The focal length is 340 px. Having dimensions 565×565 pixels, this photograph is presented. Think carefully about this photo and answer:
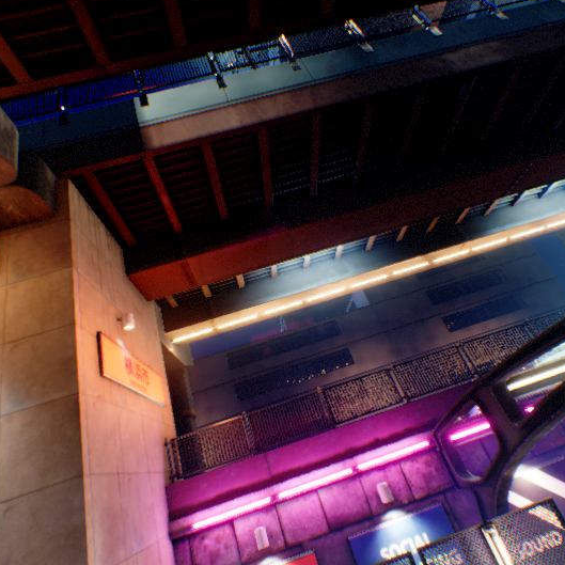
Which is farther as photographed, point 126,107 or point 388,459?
point 126,107

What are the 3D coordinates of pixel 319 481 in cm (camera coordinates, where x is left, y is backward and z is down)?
(-99, -910, 535)

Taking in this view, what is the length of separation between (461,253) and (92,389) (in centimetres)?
1932

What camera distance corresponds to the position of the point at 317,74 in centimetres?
1123

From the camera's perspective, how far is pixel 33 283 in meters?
7.60

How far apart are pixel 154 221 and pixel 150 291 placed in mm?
2674

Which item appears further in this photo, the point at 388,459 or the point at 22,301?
the point at 388,459

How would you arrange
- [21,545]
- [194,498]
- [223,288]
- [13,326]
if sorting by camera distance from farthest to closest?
[223,288] → [194,498] → [13,326] → [21,545]

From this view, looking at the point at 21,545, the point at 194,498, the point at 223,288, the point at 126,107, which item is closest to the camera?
the point at 21,545

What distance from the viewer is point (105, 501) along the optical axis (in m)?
6.14

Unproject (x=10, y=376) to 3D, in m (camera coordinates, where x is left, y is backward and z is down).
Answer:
(5.49, -6.58, 1.90)

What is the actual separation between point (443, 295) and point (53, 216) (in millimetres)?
35496

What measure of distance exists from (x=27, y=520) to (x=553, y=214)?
82.2 feet

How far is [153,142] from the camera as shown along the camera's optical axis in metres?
9.89

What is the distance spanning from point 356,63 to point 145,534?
14.4 metres

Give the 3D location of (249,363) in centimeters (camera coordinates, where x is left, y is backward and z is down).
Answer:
(319, -3200, 771)

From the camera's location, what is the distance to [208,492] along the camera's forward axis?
9.25 m

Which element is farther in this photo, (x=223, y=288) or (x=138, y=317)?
(x=223, y=288)

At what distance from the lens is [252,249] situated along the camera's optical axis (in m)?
12.9

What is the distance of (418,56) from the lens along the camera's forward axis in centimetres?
1160

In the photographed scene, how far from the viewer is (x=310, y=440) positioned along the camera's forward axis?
32.5 ft

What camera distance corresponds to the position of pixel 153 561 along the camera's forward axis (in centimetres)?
730

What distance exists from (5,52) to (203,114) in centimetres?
487
